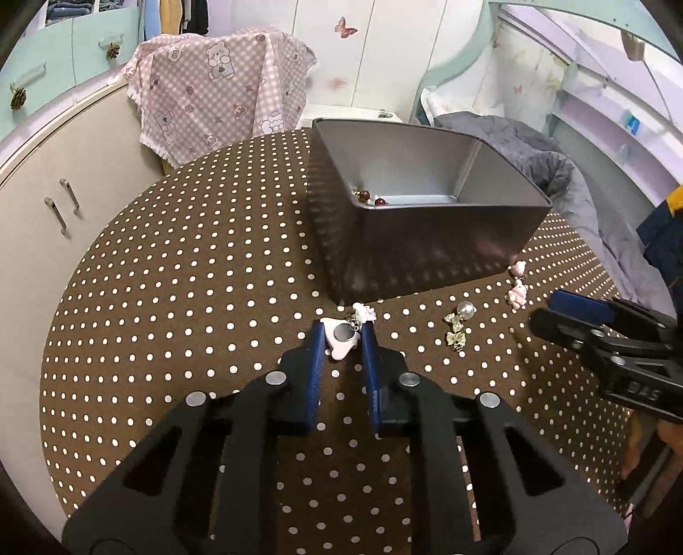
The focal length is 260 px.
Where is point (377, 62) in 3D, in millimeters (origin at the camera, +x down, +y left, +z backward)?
(-1102, -189, -1131)

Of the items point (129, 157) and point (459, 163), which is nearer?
point (459, 163)

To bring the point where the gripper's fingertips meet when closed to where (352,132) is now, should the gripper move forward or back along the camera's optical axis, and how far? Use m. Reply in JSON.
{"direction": "forward", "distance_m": 0.022}

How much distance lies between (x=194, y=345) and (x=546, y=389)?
204 millimetres

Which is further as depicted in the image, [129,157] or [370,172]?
[129,157]

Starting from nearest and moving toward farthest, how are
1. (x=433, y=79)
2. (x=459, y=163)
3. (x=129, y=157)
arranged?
(x=459, y=163)
(x=129, y=157)
(x=433, y=79)

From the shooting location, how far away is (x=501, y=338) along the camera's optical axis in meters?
0.138

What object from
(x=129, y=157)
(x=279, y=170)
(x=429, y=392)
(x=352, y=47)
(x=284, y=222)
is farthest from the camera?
(x=352, y=47)

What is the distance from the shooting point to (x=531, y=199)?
0.143 meters

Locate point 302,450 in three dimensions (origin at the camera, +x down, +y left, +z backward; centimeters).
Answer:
(7.7, 1.7, -8.9)

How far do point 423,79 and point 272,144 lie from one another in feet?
4.697

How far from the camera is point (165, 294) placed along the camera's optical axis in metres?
0.124

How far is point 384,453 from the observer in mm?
92

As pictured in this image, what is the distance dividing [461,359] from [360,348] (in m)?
0.056

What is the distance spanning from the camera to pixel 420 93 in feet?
4.097

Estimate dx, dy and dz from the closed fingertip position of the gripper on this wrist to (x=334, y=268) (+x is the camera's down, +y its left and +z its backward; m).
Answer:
(-0.033, 0.004, -0.001)

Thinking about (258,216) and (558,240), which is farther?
(558,240)

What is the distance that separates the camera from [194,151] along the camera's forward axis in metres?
0.725

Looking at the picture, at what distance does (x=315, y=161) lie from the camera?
14.2 centimetres

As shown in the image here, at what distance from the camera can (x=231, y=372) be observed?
0.107 meters

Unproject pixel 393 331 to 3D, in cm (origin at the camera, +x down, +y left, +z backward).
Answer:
(3.5, -2.6, -13.3)

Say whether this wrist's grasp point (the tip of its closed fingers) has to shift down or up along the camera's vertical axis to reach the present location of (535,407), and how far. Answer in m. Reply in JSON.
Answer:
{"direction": "down", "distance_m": 0.049}

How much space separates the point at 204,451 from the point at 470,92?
182.0 centimetres

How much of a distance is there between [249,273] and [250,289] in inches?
0.42

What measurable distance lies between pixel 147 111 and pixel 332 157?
87.4 cm

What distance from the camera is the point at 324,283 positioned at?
14.7cm

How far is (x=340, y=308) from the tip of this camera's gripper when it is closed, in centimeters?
1.4
